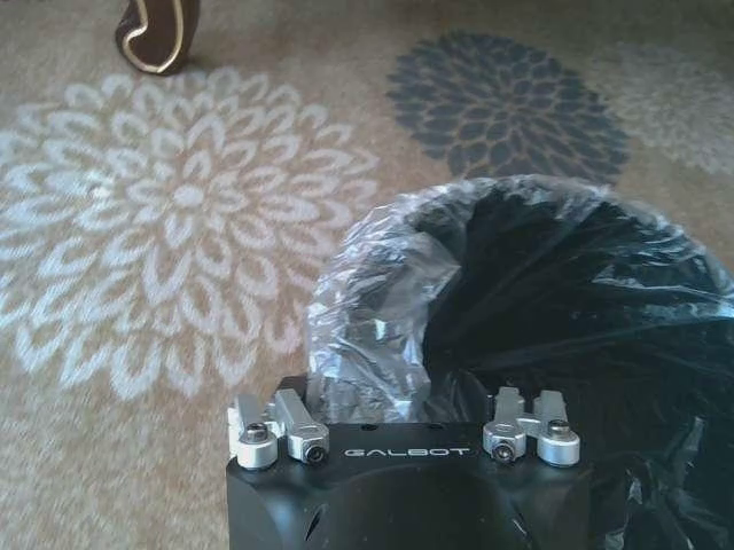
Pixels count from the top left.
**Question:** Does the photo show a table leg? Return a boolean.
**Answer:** True

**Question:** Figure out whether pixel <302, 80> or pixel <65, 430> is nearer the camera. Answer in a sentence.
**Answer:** Pixel <65, 430> is the nearer one.

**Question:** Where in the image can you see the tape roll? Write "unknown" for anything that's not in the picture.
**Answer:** unknown

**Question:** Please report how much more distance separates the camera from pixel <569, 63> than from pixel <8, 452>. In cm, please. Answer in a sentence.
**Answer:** It's 42.6cm deeper.

